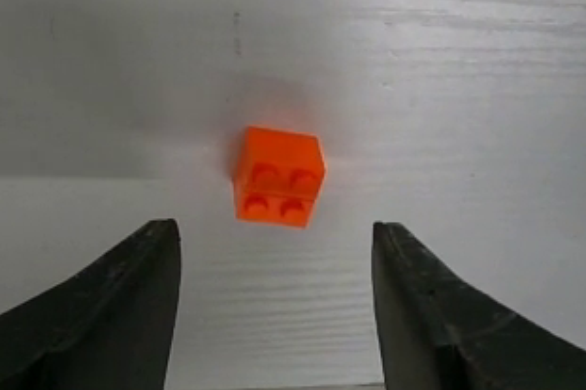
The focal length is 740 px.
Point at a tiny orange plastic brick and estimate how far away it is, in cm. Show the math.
Pixel: (279, 170)
Opposite edges: (273, 223), (285, 133)
Apparent span = √((285 − 273)² + (223 − 133)²) = 91 px
Actual span ≈ 1.9 cm
Depth = focal length × actual span / apparent span = 740 × 1.9 / 91 = 15.5 cm
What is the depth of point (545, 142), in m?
0.170
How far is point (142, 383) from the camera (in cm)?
11.9
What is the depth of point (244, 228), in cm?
17.4
